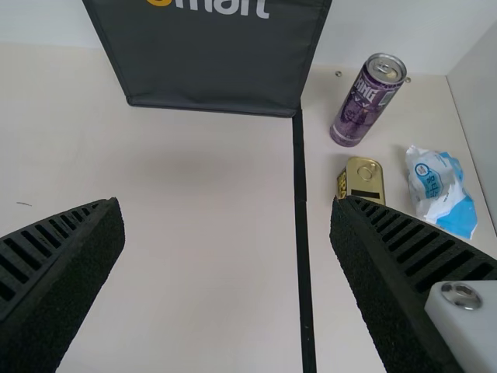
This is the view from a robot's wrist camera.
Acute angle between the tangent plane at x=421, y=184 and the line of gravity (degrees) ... 13
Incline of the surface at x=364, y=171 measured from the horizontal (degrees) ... 3
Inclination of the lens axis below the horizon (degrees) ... 65
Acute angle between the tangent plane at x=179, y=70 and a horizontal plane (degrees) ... 90
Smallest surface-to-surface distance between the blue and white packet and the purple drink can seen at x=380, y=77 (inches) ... 3
